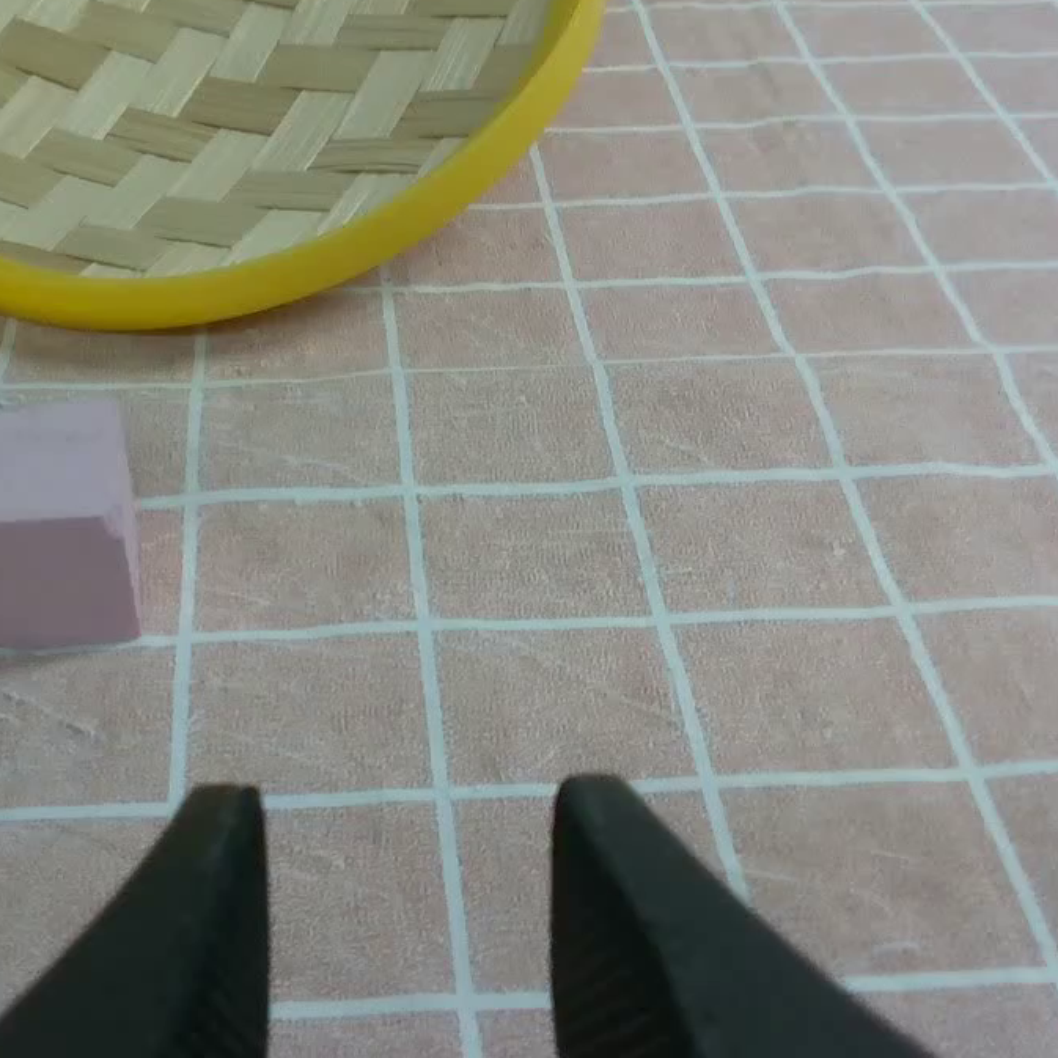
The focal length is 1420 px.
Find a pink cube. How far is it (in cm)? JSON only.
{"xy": [38, 524], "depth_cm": 26.4}
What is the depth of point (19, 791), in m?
0.262
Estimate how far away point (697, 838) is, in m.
0.252
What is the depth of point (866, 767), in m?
0.262
